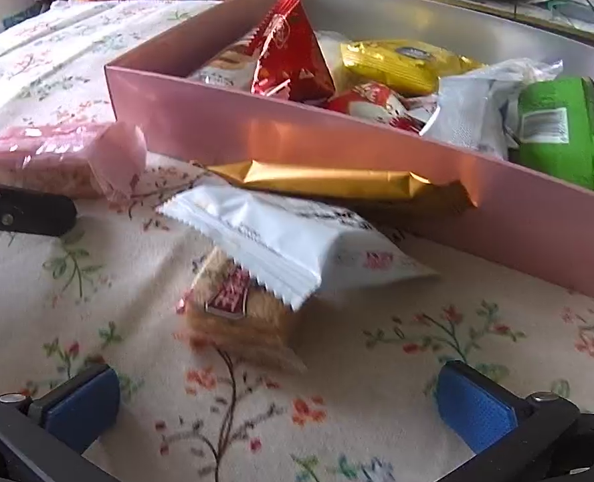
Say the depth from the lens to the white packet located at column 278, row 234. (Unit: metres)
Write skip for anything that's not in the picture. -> ~0.137 metres
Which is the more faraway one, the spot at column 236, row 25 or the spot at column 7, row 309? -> The spot at column 236, row 25
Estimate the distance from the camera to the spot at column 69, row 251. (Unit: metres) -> ~0.195 metres
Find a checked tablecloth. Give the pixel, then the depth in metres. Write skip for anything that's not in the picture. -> skip
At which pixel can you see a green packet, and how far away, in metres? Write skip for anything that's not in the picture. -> column 569, row 134, 0.181 metres
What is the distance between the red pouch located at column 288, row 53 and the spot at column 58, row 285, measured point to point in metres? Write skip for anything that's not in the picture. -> ~0.141 metres
